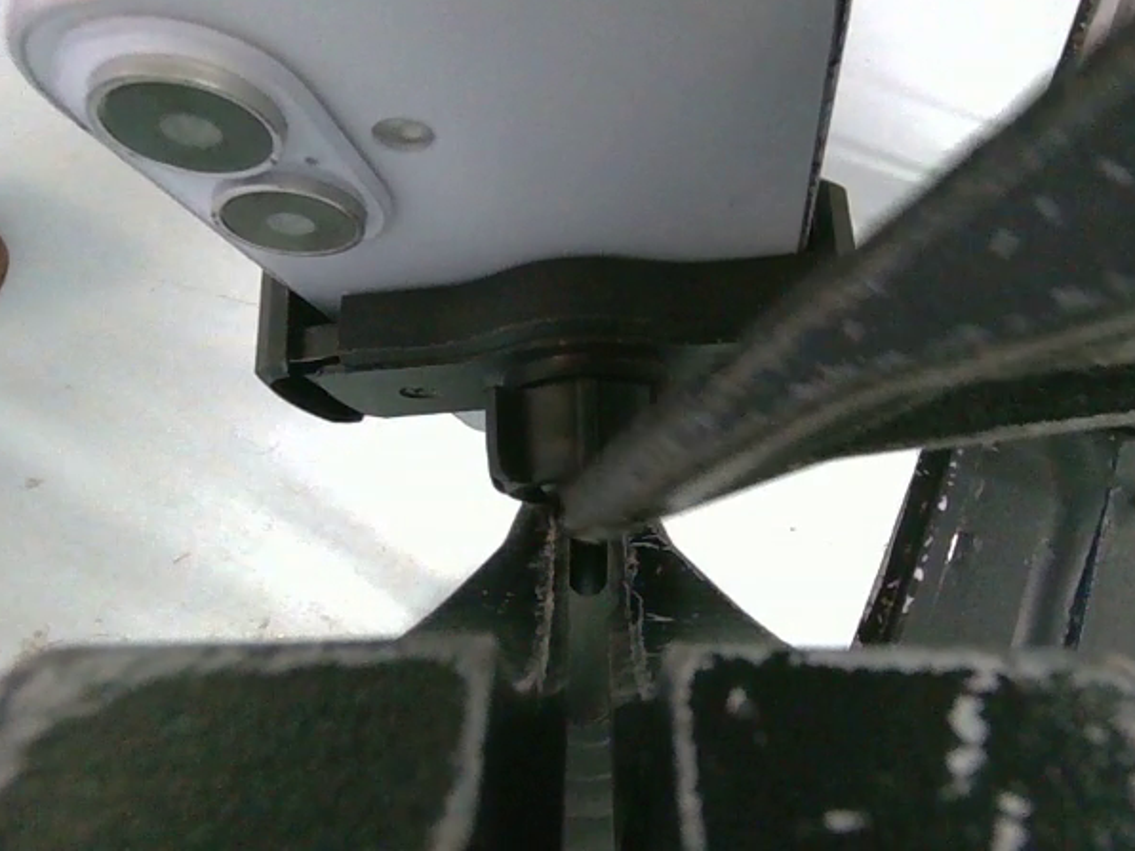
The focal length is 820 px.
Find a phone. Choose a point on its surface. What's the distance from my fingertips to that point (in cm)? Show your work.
Where the fingertips would meet: at (596, 493), depth ≈ 14.9 cm
Phone: at (433, 109), depth ≈ 7.5 cm
Ahead = object depth - fingertip depth = 7.5 - 14.9 = -7.4 cm
Right of the fingertips ≈ -1.4 cm
Down from the fingertips ≈ -4.4 cm
Distance = √(ahead² + right² + down²) = √((-7.4)² + (-1.4)² + (-4.4)²) = 8.7 cm
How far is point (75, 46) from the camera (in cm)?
6.6
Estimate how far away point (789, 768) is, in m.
0.031
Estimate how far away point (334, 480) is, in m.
0.336
